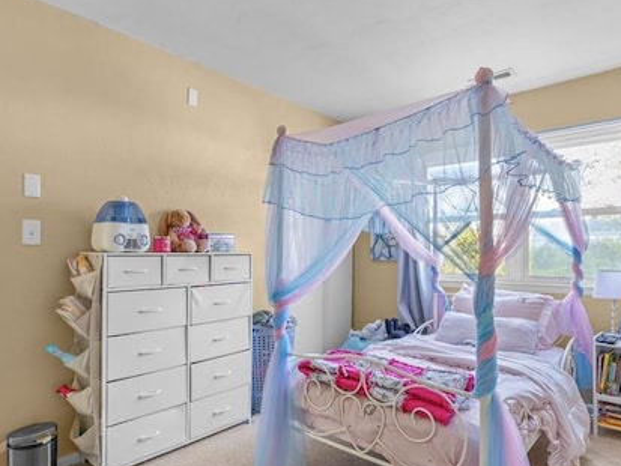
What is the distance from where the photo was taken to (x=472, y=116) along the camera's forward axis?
192cm

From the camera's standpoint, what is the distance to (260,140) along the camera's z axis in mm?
3990

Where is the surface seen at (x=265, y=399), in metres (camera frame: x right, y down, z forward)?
(-0.27, 0.99, 2.44)

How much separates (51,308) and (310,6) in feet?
7.89

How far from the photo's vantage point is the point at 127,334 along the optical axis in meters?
2.49

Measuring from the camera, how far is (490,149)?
1871 mm

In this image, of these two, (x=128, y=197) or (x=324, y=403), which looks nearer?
(x=324, y=403)

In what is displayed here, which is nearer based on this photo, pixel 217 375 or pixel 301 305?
pixel 217 375

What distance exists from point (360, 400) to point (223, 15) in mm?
2437

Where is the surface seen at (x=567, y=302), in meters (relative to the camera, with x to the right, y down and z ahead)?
(2.03, 0.56, 3.37)

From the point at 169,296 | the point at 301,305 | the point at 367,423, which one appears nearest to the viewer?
the point at 367,423

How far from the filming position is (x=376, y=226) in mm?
3280

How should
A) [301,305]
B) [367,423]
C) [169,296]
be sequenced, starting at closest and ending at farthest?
[367,423] < [169,296] < [301,305]

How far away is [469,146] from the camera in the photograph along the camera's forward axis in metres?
1.96

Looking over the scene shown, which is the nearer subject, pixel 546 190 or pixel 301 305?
pixel 546 190

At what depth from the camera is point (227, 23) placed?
2804mm

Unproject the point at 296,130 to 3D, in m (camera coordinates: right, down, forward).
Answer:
(-0.15, -1.05, 4.40)

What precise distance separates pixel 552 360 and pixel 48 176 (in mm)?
3528

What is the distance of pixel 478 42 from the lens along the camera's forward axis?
3039 mm

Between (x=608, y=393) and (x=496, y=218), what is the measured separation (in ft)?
6.93

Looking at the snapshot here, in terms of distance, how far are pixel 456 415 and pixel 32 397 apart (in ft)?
7.81

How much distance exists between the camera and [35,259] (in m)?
2.47

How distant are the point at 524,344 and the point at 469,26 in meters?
2.22
